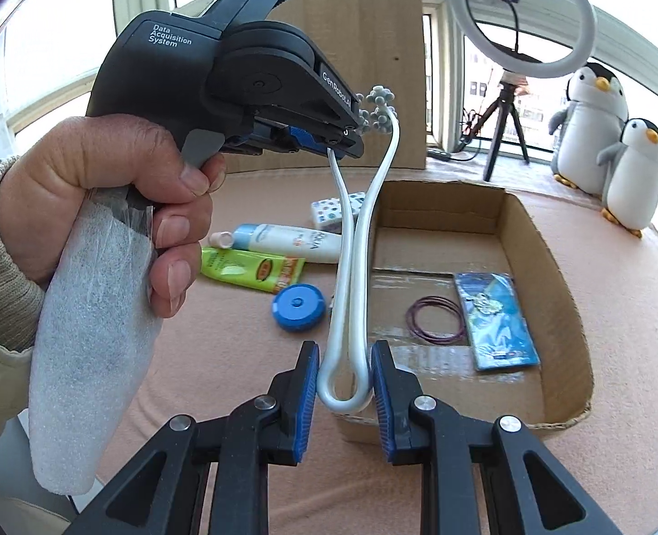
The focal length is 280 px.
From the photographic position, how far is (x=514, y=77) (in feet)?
1.065

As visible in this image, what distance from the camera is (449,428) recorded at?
2.43 inches

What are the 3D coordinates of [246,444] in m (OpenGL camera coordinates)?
(-0.021, -0.044, -0.059)

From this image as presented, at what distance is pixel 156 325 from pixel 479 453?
12.3 centimetres

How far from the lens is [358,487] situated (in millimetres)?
147

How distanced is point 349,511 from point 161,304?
171 millimetres

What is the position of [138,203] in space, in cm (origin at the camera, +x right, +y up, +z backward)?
(-7.1, 2.4, -8.6)

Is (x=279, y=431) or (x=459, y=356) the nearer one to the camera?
(x=279, y=431)

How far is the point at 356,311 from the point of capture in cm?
11.3

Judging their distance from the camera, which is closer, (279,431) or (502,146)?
(279,431)

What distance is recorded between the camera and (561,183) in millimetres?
415

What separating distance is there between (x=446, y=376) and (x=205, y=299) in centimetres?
25.6

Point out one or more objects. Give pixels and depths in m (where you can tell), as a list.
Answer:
- cardboard box [562, 289]: 0.163 m
- white wire massager [349, 279]

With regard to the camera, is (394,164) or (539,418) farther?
(394,164)

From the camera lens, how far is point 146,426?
0.185 metres

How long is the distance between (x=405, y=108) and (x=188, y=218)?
0.452 m

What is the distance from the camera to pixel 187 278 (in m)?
0.106

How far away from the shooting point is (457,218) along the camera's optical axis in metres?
0.310
